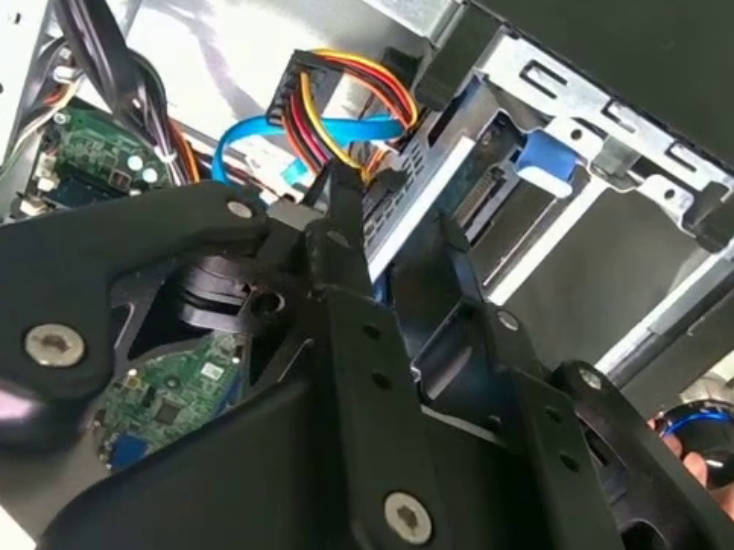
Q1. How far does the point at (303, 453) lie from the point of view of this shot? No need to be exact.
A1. 3 in

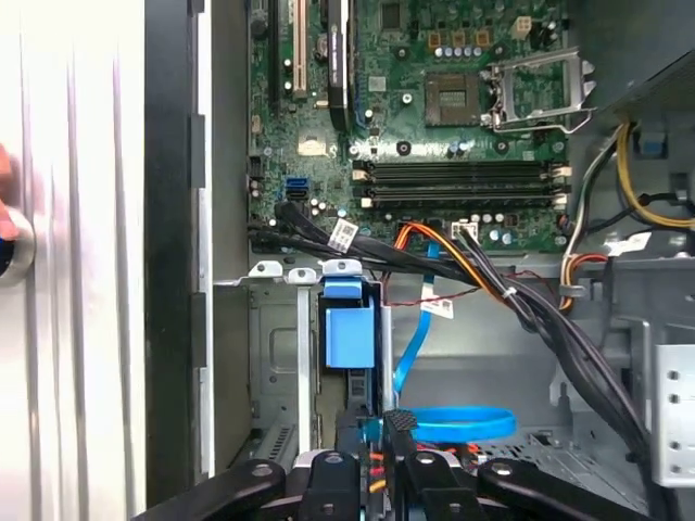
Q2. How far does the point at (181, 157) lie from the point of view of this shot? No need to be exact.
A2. 7 in

